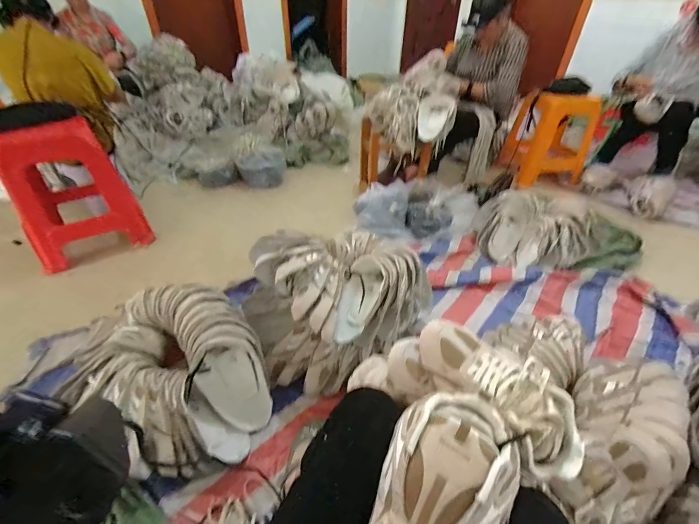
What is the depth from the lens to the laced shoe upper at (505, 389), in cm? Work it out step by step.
Edge pixels: (432, 321), (578, 475)
Physical size across the line of sight ≈ 31.3 cm
Size in the image = sqrt((578 - 432)^2 + (475 - 321)^2) = 212 px
Focal length ≈ 330 px
Depth = focal length * physical size / size in the image = 330 * 31.3 / 212 = 48.7 cm
